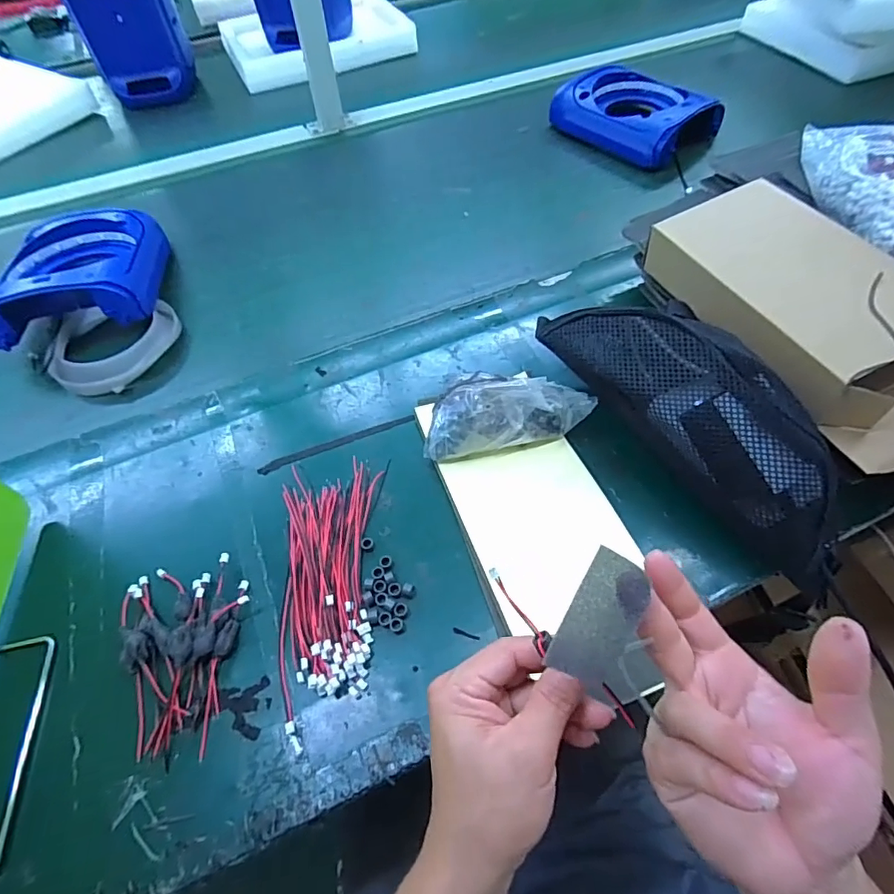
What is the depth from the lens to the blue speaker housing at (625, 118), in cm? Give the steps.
Edge pixels: (561, 85), (714, 138)
True size across the line of sight: about 25.5 cm
Size in the image = sqrt((714 - 561)^2 + (138 - 85)^2) = 162 px
Focal length: about 500 px
Distance from the camera = focal length * true size / size in the image = 500 * 25.5 / 162 = 78.7 cm
